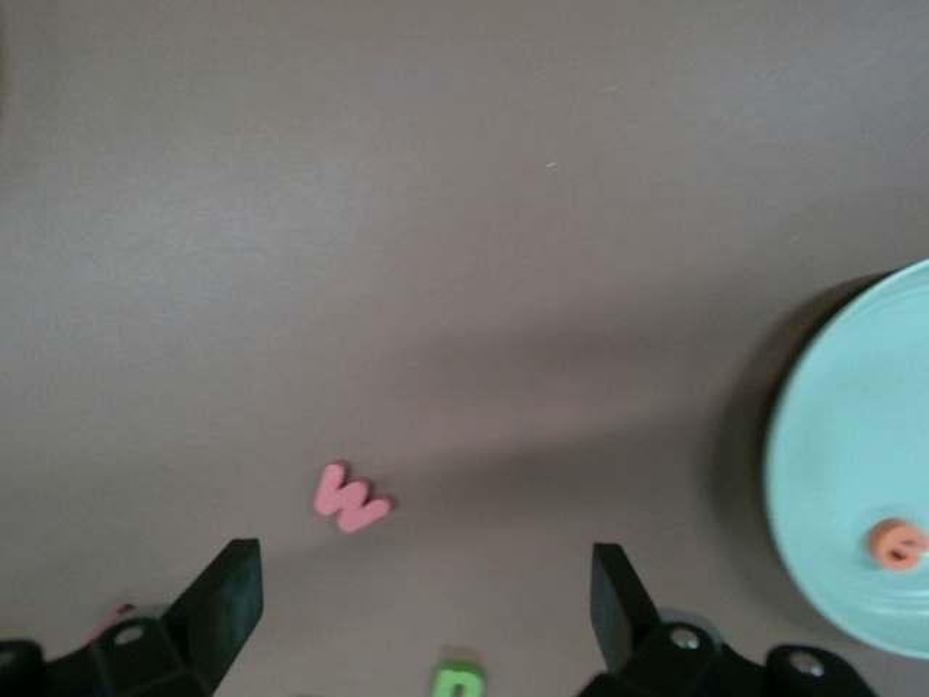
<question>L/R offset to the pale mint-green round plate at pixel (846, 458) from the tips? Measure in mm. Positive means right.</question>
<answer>+201</answer>
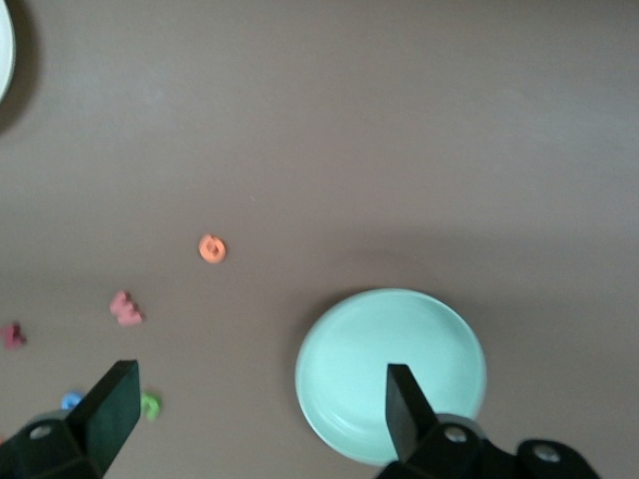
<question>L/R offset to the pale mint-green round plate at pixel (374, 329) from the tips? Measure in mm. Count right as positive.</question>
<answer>+100</answer>
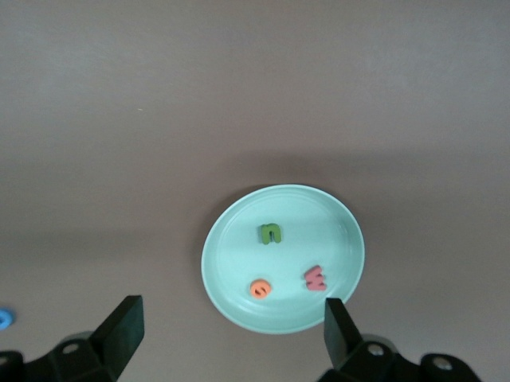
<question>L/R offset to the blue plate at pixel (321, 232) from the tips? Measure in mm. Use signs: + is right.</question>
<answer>+94</answer>
